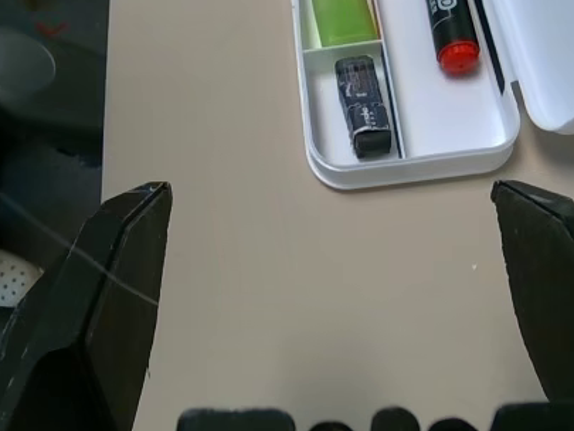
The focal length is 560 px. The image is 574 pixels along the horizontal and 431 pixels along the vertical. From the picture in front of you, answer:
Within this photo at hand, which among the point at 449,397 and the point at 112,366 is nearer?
the point at 112,366

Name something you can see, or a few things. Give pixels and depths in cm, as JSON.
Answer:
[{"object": "white pencil case", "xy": [454, 121], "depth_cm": 23.2}]

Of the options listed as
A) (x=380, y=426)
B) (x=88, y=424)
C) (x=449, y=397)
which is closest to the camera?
(x=380, y=426)

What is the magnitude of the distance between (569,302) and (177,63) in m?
0.213

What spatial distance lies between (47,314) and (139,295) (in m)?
0.022

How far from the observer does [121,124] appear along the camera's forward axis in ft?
0.822

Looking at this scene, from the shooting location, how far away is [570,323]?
0.299 feet

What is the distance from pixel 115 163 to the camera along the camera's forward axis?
0.243 metres

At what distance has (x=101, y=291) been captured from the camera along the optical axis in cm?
8.4

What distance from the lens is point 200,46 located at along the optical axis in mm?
262

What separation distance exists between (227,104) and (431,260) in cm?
11.1

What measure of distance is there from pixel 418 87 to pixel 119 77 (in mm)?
139

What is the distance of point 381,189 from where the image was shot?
0.744ft

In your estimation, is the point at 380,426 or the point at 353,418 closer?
the point at 380,426

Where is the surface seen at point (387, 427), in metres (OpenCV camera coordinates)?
(0.011, 0.023, 0.064)

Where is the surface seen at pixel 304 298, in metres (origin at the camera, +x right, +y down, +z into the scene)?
(0.006, 0.031, 0.213)

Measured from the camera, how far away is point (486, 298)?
8.11 inches

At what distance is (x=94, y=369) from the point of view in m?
0.079
